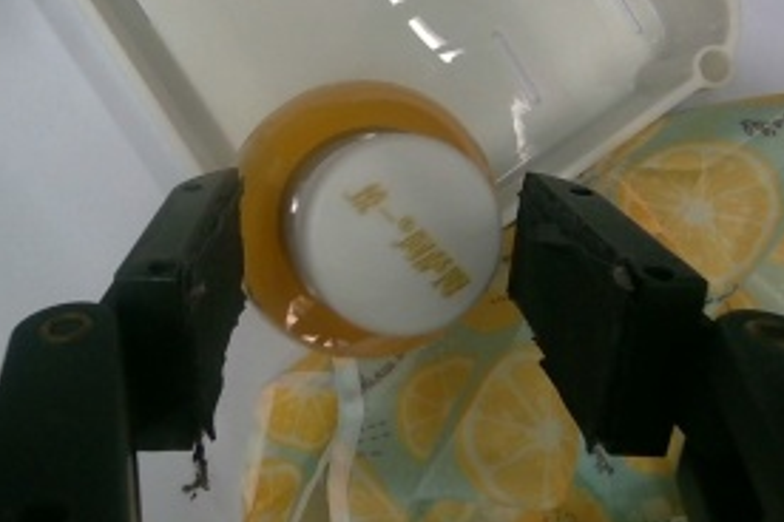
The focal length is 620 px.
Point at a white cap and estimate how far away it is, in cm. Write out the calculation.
Pixel: (396, 222)
Edges: (392, 134), (392, 333)
Size in the image = 333 - 134 = 199 px
True size ≈ 3.3 cm
Depth = focal length * true size / size in the image = 620 * 3.3 / 199 = 10.3 cm
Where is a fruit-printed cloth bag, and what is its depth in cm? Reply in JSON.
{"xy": [421, 441], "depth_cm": 18.4}
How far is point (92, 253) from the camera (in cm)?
25.0
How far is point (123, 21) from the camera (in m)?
0.248
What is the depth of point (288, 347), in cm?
25.4
